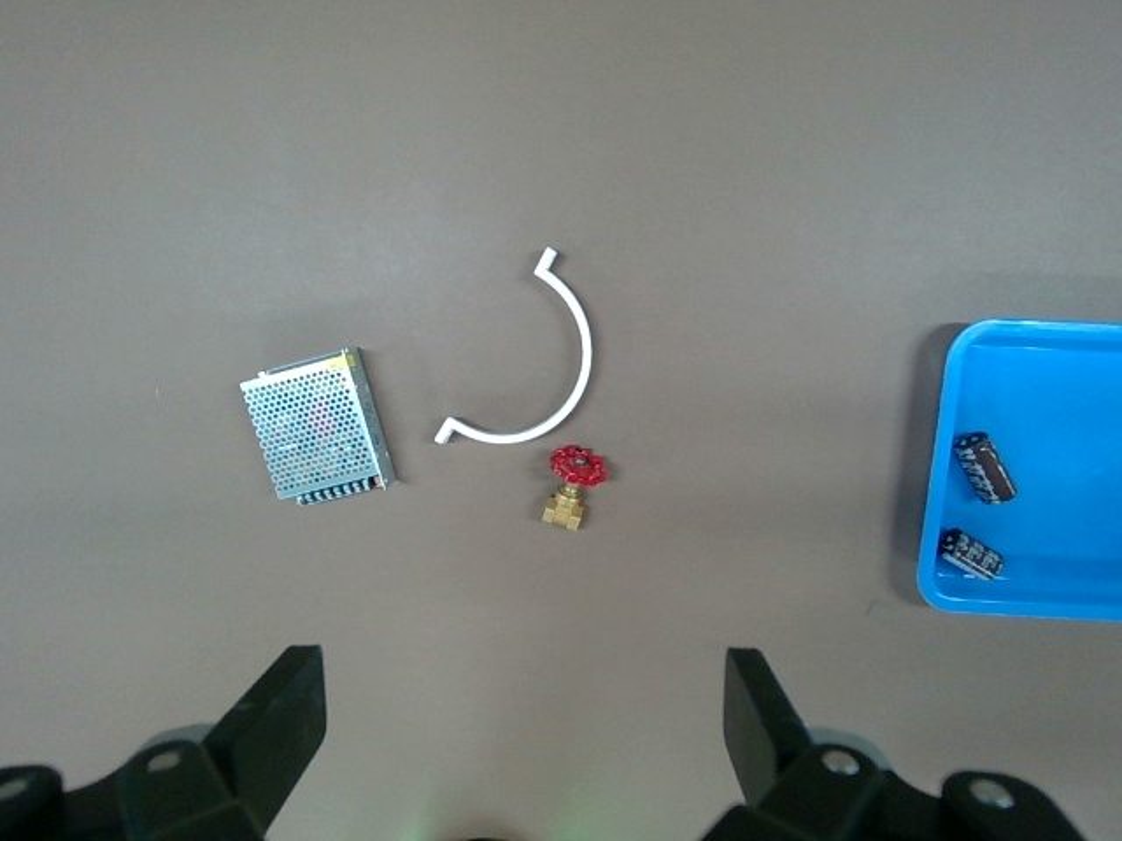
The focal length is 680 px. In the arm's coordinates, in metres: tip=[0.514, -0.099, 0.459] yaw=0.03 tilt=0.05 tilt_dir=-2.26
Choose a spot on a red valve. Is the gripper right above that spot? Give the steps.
Red valve: pixel (575, 472)
Where the gripper would land: (572, 432)
Error right in the picture ≈ 0.003 m
Error up in the picture ≈ -0.029 m
Picture right, in the arm's axes = (cos(yaw), sin(yaw)) = (cos(0.03), sin(0.03)) = (1.000, 0.030)
Picture up, in the arm's axes = (-sin(yaw), cos(yaw)) = (-0.030, 1.000)
Move = error right × picture right + error up × picture up = 0.003 × (1.000, 0.030) + (-0.029) × (-0.030, 1.000) = (0.004, -0.029) m
Target = tip + move = (0.514, -0.099) + (0.004, -0.029) = (0.518, -0.128) m
Length of the move = √(0.004² + (-0.029)²) = 0.029 m
Lined up (within 0.02 m)? 0.029 ≥ 0.02, so no
